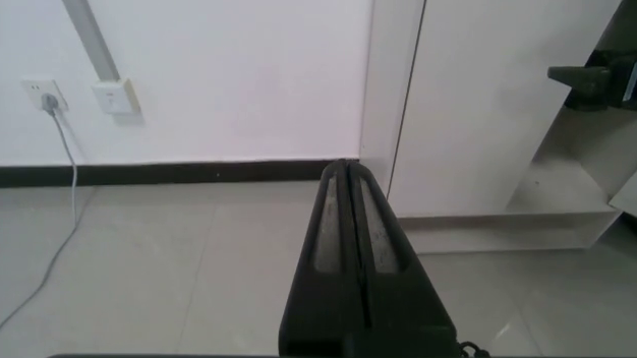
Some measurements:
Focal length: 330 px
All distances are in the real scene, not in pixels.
distance point (329,76) to point (255,154):
8.3 in
nearer to lens (point (289,159) / point (272,336)):
Point (272,336)
point (546,144) camera range:
25.0 in
depth reading for point (474,177):
18.6 in
point (329,76) camera depth:
22.7 in
camera-to-point (255,154) distance:
26.2 in
